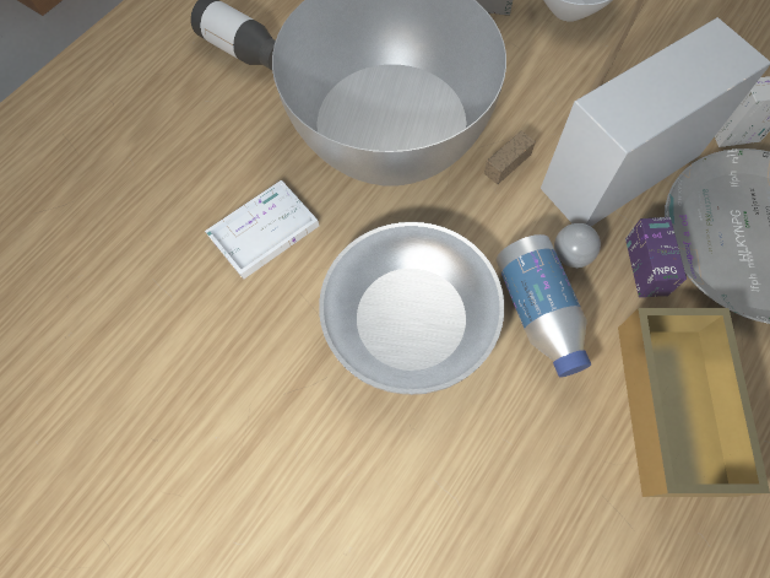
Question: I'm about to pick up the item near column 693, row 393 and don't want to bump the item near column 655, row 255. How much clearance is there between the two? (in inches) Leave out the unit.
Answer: 1.2

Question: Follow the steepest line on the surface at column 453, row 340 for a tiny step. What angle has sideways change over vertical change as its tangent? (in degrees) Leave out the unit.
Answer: 88

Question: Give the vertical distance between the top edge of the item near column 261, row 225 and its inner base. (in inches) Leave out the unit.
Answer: 0.3

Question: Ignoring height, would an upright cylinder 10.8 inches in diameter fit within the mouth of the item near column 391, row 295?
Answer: no

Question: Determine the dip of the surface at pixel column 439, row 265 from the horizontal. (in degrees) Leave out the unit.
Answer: 37

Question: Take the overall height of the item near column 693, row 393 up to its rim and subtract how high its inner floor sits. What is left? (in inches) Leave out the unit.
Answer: 1.7

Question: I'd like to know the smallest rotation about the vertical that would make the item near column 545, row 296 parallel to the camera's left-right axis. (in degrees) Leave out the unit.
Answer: 73

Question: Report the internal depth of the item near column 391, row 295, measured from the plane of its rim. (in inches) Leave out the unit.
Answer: 1.4

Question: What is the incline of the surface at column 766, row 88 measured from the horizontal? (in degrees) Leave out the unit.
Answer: 0

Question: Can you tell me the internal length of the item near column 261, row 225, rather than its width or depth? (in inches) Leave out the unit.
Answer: 3.4

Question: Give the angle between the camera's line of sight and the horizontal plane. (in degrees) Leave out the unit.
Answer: 66

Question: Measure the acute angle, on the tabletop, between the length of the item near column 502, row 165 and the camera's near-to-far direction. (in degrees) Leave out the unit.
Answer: 51

